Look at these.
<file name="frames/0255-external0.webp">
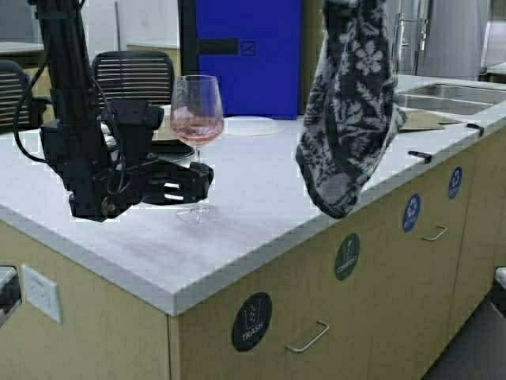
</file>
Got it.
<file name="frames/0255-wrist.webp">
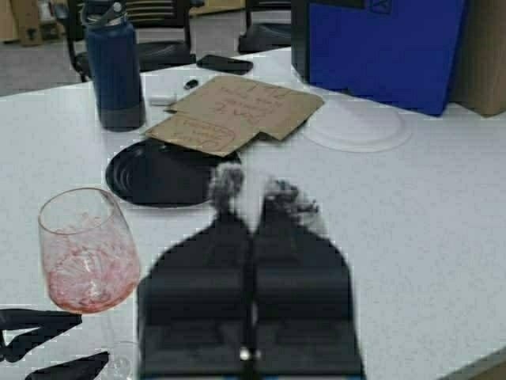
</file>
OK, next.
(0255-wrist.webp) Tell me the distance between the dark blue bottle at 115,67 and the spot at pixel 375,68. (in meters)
0.491 m.
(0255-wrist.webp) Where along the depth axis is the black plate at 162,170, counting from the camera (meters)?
0.836 m.
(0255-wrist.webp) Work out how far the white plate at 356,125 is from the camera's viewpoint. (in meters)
0.951 m.
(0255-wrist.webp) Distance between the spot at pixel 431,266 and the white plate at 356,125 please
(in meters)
0.365 m.
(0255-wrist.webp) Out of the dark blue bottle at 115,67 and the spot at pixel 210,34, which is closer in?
The dark blue bottle at 115,67.
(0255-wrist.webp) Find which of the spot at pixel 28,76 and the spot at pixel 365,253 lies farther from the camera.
The spot at pixel 28,76.
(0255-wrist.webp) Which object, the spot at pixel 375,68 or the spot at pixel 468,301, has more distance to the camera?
The spot at pixel 375,68.
